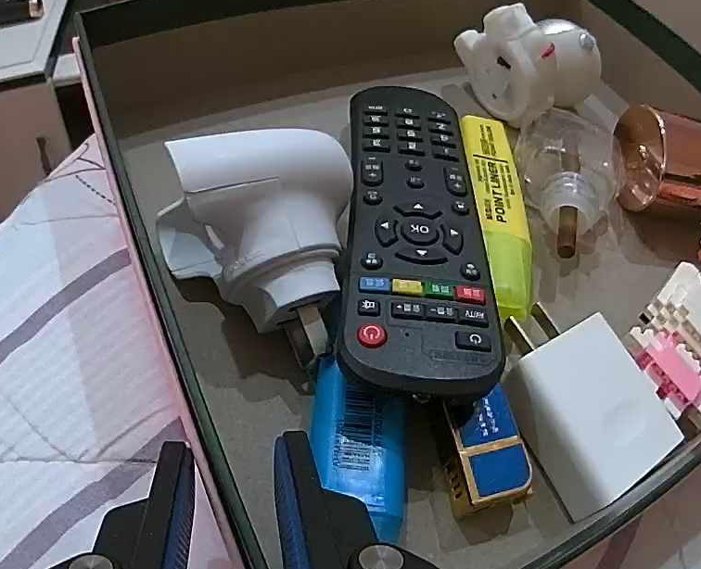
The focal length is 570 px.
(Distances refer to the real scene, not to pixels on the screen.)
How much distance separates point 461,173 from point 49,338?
0.150m

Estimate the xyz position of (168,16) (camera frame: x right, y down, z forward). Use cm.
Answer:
(-7.1, -11.3, 21.2)

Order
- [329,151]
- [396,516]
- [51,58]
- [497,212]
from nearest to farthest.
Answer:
[396,516] → [329,151] → [497,212] → [51,58]

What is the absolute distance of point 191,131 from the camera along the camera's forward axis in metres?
0.230

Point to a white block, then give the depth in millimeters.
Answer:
(592, 415), 148 millimeters

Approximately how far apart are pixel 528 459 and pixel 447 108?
13.9 centimetres

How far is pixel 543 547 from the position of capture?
146mm

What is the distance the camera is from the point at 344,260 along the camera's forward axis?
167 mm

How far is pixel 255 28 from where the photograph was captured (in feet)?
0.772

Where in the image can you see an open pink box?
(159,291)

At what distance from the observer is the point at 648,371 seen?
0.168 meters

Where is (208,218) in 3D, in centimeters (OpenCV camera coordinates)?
(-3.7, -1.7, 14.5)

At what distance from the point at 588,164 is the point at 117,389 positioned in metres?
0.197

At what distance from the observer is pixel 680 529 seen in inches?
6.14

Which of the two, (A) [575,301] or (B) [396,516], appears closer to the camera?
(B) [396,516]

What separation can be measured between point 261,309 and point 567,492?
0.103 m

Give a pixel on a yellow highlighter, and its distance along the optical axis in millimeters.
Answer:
(499, 211), 195 millimeters

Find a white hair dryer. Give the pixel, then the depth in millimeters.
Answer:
[262,221], 151 millimeters

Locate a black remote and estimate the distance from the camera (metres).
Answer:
(415,248), 0.166 metres

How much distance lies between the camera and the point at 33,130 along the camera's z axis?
81.9 centimetres

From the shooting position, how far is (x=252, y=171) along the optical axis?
149 millimetres

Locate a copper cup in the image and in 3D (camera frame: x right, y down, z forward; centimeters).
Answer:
(680, 170), at (14.1, -4.8, 20.9)

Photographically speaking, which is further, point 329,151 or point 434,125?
point 434,125
